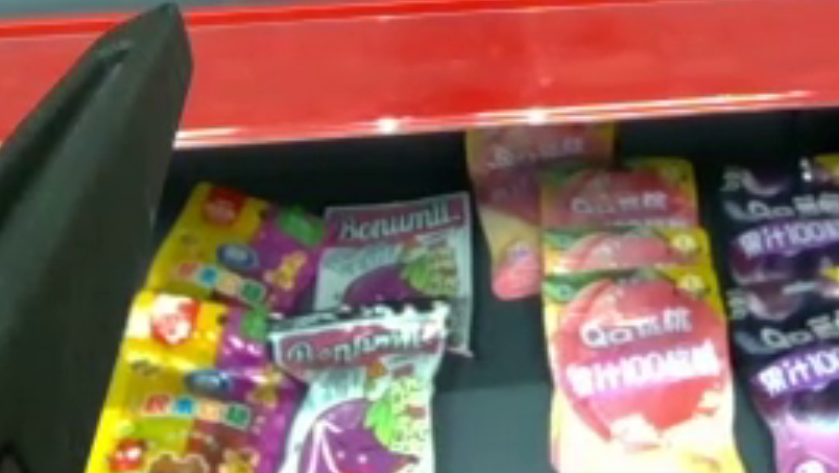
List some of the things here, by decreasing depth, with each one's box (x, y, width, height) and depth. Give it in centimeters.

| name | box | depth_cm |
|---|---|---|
| pink candy bag | [466, 122, 148, 179] | 76.7 |
| red snack bag | [542, 157, 156, 72] | 74.6 |
| white and purple candy bag | [313, 191, 160, 163] | 72.4 |
| red snack bag | [542, 226, 169, 50] | 69.8 |

